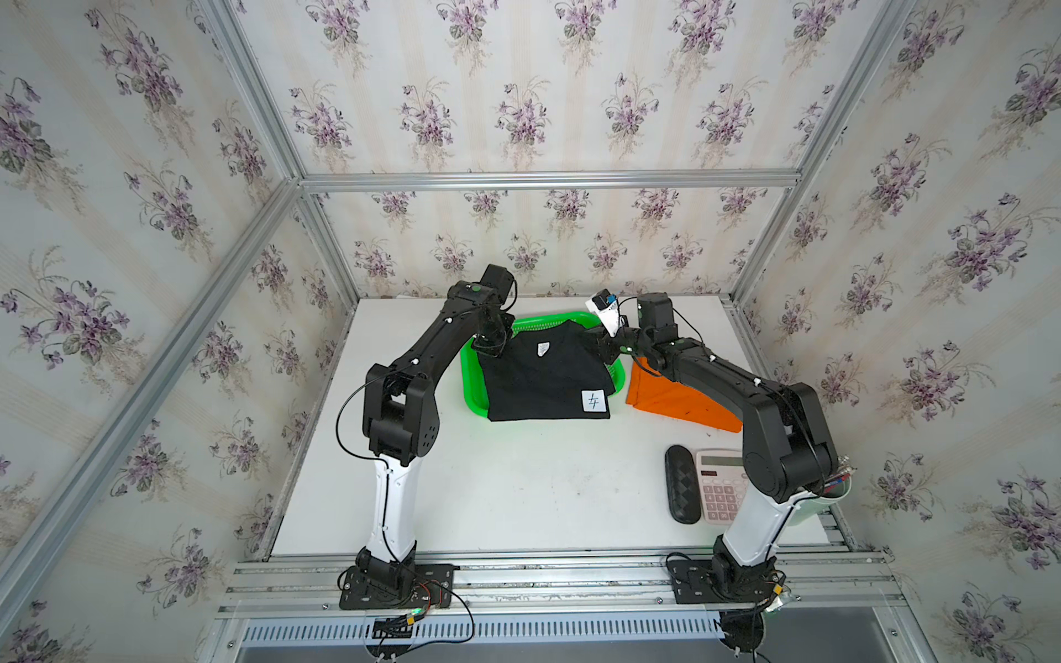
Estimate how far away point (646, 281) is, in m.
1.245
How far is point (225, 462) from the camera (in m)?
0.762
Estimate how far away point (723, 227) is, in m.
1.101
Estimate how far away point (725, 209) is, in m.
1.057
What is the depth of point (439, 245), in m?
1.144
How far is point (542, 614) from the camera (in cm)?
72.7
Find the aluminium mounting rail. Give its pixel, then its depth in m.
(867, 578), 0.768 m
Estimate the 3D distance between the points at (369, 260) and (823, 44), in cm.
116.2
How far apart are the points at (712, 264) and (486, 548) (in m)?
0.968
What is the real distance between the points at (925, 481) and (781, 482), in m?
0.450
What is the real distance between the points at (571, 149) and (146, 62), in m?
0.750
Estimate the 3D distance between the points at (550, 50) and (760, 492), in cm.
85.2
